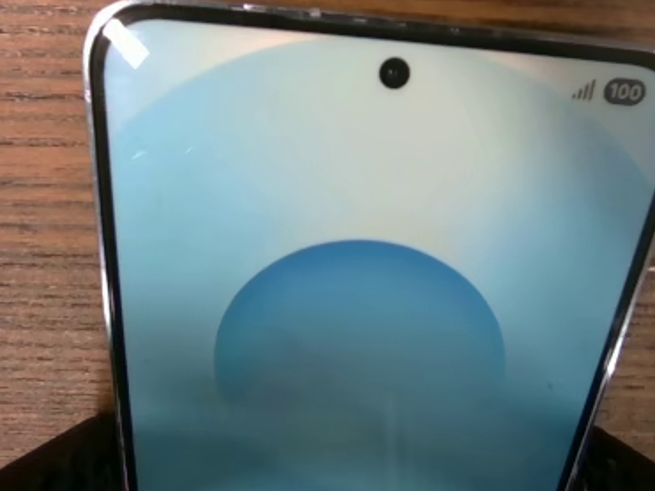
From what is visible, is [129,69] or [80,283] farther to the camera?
[80,283]

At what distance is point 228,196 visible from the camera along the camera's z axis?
7.1 centimetres

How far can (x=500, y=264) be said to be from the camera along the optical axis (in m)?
0.07

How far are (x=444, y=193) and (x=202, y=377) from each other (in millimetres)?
42

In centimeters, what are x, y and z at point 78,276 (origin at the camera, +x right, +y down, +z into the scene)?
(-3.7, 0.5, 8.6)

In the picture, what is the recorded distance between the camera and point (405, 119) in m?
0.07

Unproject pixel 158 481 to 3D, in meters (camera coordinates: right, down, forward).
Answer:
(-0.026, 0.037, 0.090)

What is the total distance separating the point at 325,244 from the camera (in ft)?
0.24

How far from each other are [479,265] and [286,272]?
2.5 cm

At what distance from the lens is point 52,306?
8.8cm

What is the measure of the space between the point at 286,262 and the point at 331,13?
31mm

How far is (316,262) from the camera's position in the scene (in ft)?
0.24

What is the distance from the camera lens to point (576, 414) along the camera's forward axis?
0.273ft

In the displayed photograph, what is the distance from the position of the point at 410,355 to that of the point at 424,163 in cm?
2.7

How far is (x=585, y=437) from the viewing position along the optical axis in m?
0.09

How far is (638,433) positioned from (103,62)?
99mm

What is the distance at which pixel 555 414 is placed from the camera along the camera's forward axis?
0.273 feet

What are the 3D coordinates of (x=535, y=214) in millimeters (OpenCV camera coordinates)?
(26, -4, 71)

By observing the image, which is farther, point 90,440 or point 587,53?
point 90,440

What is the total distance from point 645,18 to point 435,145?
3.1 cm
